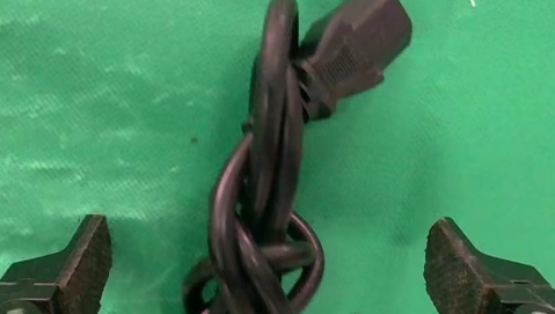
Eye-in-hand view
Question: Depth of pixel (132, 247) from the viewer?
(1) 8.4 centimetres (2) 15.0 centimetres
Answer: (2) 15.0 centimetres

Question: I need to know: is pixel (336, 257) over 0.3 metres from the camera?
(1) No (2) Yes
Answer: (1) No

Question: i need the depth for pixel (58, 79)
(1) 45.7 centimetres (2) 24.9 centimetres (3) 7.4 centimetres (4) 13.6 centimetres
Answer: (4) 13.6 centimetres

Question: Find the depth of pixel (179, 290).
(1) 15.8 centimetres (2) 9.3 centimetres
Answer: (1) 15.8 centimetres

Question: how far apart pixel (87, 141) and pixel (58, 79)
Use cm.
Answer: 1.9 centimetres

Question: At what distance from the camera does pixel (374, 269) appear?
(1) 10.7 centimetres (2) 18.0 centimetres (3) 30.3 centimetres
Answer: (2) 18.0 centimetres

